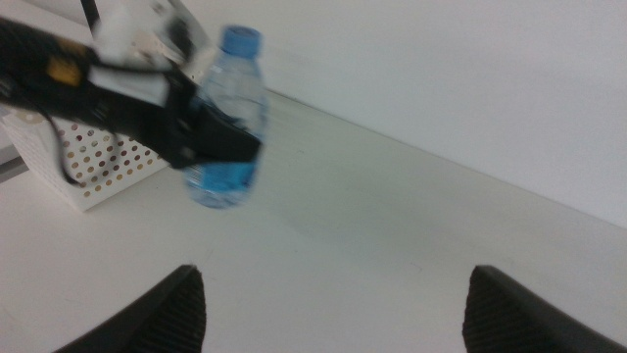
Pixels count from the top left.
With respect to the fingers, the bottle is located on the left.
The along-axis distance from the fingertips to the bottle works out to twenty-four centimetres.
